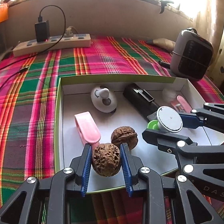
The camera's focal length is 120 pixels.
What's the range from the camera to the pink clip seen at (87, 127), in inches?
The pink clip seen at (87, 127) is at a depth of 5.0 inches.

Depth-wise, how much farther is the power strip seen at (51, 43) than the spot at (23, 141), in inches?
The distance from the camera to the power strip seen at (51, 43) exceeds that to the spot at (23, 141) by 6.4 inches.

Is the white domed toy seen at (103, 99) nearer the camera than the brown walnut seen at (105, 160), or is it the reverse?
Between the brown walnut seen at (105, 160) and the white domed toy seen at (103, 99), the nearer to the camera turns out to be the brown walnut.

